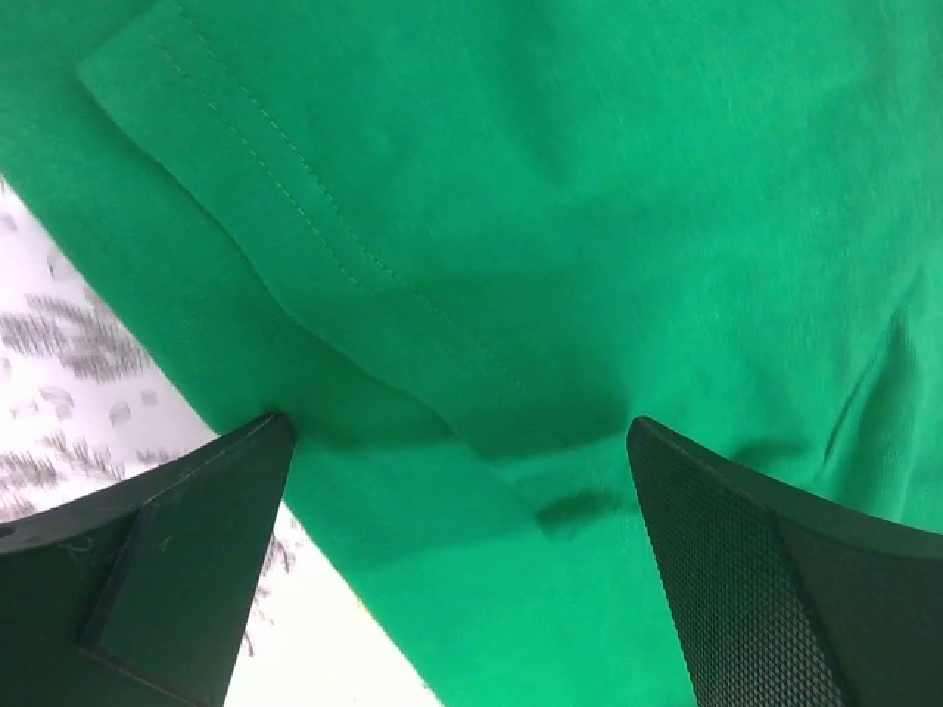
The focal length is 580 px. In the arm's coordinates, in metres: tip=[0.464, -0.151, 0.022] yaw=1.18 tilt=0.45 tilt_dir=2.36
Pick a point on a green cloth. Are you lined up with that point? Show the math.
Green cloth: at (466, 236)
Where the gripper would land: (452, 422)
Error right in the picture ≈ 0.004 m
Error up in the picture ≈ 0.049 m
Picture right, in the arm's axes = (cos(yaw), sin(yaw)) = (cos(1.18), sin(1.18)) = (0.381, 0.925)
Picture up, in the arm's axes = (-sin(yaw), cos(yaw)) = (-0.925, 0.381)
Move = error right × picture right + error up × picture up = 0.004 × (0.381, 0.925) + 0.049 × (-0.925, 0.381) = (-0.044, 0.022) m
Target = tip + move = (0.464, -0.151) + (-0.044, 0.022) = (0.420, -0.129) m
Length of the move = √((-0.044)² + 0.022²) = 0.049 m
Lined up (within 0.02 m)? 0.049 ≥ 0.02, so no
